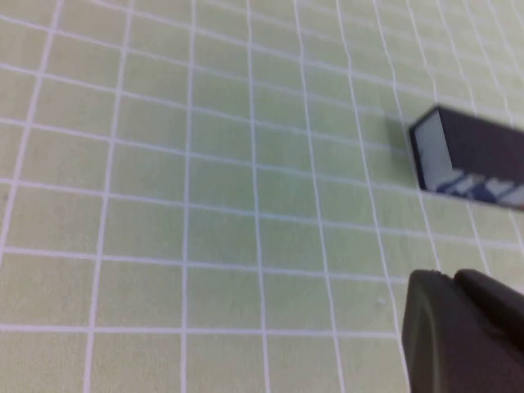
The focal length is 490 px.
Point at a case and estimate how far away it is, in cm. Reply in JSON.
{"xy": [475, 156], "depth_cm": 37.8}
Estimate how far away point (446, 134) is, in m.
0.378
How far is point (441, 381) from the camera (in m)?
0.070
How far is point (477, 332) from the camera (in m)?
0.084
